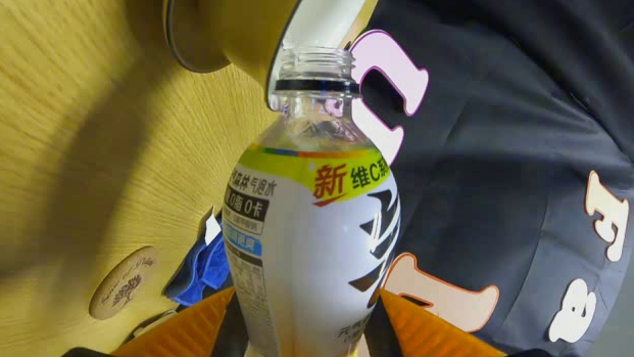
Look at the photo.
the spot at (113, 40) distance from lens (metres) = 0.085
depth at the spot at (277, 328) (metres) = 0.115
viewer distance to the spot at (569, 264) (metres) = 0.798
farther from lens, the spot at (279, 280) or the spot at (520, 154) = spot at (520, 154)
depth offset the spot at (461, 251) relative to the spot at (295, 214) (metres) = 0.691
